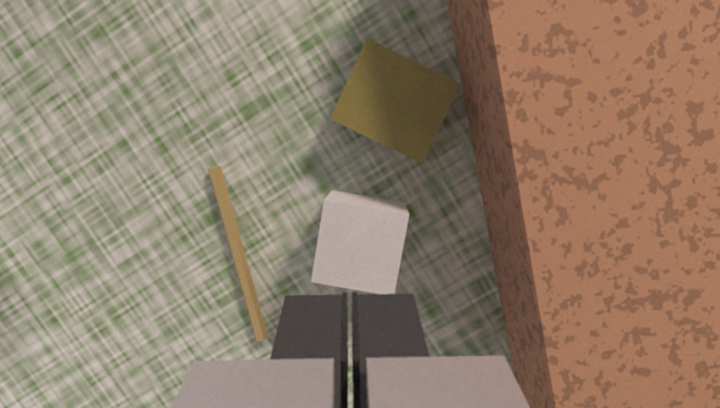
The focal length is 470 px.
To center the gripper's aim on the block seen at (395, 100), which vertical direction in the camera picture? Answer: Up
Between the block seen at (360, 242) and the driver bit, which sits closer to the tool tip? Answer: The block
Please state the horizontal and vertical adjustment that aligns the gripper's axis with the box seen at (600, 193). Round it. Spell it out. Answer: Eight centimetres to the right; two centimetres up
How distant is pixel (16, 384) from the gripper fingertips? Round it. Spell it out. Answer: Twenty-one centimetres
Give the straight-line distance between pixel (38, 23) and the tool tip. Round it. Spell it out. Answer: Nineteen centimetres
